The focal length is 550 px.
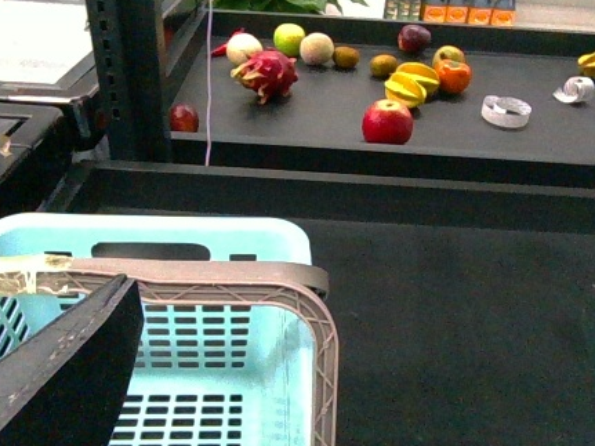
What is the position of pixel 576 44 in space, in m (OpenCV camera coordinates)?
(0.782, -0.499, 1.494)

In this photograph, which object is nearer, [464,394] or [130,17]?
[464,394]

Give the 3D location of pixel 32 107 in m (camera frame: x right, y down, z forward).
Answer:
(-0.370, -0.162, 0.766)

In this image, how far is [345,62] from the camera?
136.5 cm

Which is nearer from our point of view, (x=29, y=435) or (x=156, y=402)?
(x=29, y=435)

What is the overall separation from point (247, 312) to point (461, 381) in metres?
0.260

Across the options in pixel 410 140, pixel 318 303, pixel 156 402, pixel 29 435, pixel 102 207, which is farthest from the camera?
pixel 410 140

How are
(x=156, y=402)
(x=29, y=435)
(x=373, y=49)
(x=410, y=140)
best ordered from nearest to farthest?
(x=29, y=435), (x=156, y=402), (x=410, y=140), (x=373, y=49)

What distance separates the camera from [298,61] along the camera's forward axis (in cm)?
141.0

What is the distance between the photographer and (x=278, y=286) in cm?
28.2

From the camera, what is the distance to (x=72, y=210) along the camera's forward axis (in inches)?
29.70

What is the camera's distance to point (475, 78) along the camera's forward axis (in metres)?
1.376

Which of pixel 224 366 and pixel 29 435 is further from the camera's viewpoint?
pixel 224 366

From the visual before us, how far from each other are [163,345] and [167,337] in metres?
0.012

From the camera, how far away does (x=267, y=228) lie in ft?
1.673

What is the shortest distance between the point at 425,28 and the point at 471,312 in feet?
3.330

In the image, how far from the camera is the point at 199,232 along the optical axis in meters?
0.507

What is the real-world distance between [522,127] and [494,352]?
66.7cm

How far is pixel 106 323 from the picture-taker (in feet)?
0.282

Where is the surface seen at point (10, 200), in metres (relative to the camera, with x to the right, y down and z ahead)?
(-0.339, -0.026, 0.653)

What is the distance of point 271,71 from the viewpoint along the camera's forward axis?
45.04 inches

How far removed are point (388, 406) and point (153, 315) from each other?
264 millimetres
